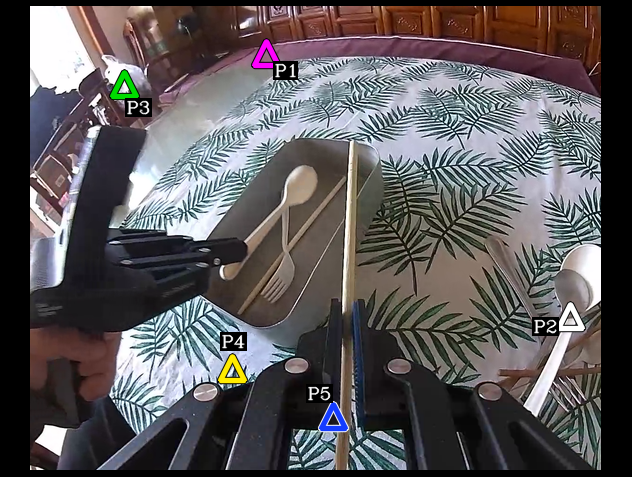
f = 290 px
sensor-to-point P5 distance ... 6.6 cm.
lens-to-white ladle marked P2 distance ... 15.9 cm.
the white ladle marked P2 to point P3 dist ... 216.6 cm.
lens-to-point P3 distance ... 137.4 cm.
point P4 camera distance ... 24.1 cm.
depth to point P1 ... 123.2 cm.
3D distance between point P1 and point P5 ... 153.6 cm.
